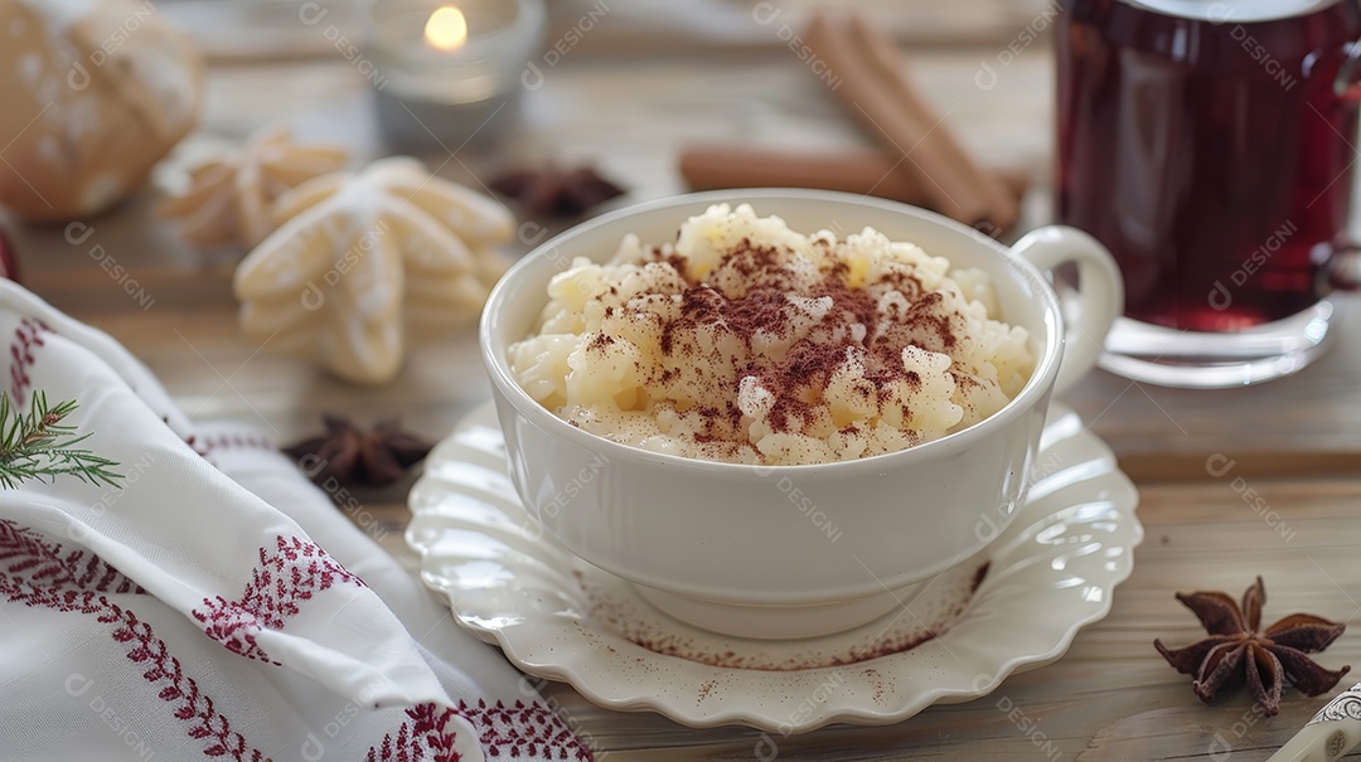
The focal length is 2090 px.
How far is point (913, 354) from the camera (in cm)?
41.2
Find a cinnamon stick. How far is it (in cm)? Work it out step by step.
Position in the image: (817, 171)
Edge pixels: (681, 161), (1026, 185)
Apparent size = sqrt((1026 - 681)**2 + (185 - 161)**2) = 346 px
Actual size ~ 10.1 cm
Distance = focal length * actual size / apparent size = 2090 * 10.1 / 346 = 61.0 cm
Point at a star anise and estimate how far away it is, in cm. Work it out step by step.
Position in the image: (1254, 649)
Edge pixels: (1153, 641), (1350, 666)
Apparent size = sqrt((1350 - 1153)**2 + (666 - 641)**2) = 199 px
Actual size ~ 3.9 cm
Distance = focal length * actual size / apparent size = 2090 * 3.9 / 199 = 41.0 cm
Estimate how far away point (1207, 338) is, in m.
0.52
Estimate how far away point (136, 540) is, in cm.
41.4
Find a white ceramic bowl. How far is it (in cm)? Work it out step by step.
Position in the image: (792, 510)
Edge pixels: (524, 500), (1090, 363)
Apparent size = sqrt((1090 - 524)**2 + (500 - 363)**2) = 582 px
Actual size ~ 11.2 cm
Distance = focal length * actual size / apparent size = 2090 * 11.2 / 582 = 40.2 cm
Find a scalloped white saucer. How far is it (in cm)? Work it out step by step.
Position in the image: (776, 675)
Edge pixels: (422, 577), (1108, 605)
Apparent size = sqrt((1108 - 422)**2 + (605 - 577)**2) = 687 px
Actual size ~ 13.8 cm
Distance = focal length * actual size / apparent size = 2090 * 13.8 / 687 = 42.0 cm
